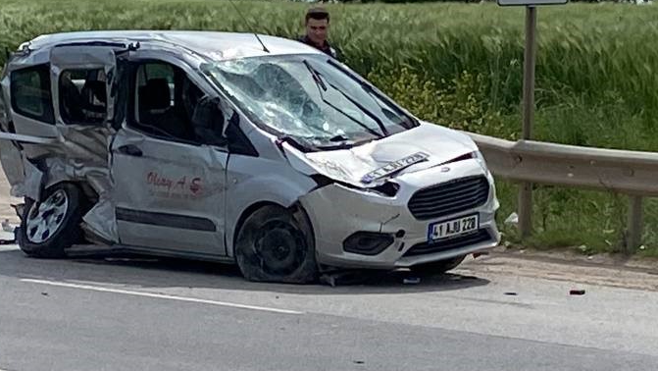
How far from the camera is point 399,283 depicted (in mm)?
13586

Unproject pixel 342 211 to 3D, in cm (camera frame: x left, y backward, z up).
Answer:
(-10, -1290, -18)

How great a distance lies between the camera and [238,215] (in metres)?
13.4

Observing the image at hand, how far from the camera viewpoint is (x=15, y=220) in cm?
1736

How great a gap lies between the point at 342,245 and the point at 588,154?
10.6 ft

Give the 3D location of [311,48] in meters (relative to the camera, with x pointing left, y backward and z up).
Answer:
(0.14, -15.02, 1.12)

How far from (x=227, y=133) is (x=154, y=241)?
114 cm

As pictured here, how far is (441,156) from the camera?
1343cm

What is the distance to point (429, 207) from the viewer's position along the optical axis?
13.1 meters

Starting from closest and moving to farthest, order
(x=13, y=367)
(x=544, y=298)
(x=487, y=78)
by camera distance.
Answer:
(x=13, y=367) → (x=544, y=298) → (x=487, y=78)

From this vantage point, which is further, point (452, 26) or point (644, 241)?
point (452, 26)

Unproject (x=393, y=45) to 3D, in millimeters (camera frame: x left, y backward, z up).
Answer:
(-868, -24673, 1877)

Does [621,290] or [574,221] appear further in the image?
[574,221]

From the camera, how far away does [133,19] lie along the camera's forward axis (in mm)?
30961

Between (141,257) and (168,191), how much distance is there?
1.21 m

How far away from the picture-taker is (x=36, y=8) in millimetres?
33847

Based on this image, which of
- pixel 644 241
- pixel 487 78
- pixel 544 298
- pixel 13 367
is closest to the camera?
pixel 13 367

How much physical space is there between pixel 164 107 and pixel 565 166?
12.0ft

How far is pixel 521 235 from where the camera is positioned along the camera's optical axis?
15.8 m

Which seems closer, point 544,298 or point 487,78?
point 544,298

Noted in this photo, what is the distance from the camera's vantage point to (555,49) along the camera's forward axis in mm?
23207

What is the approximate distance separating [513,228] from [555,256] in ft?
3.00

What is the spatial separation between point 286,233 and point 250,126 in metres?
0.83
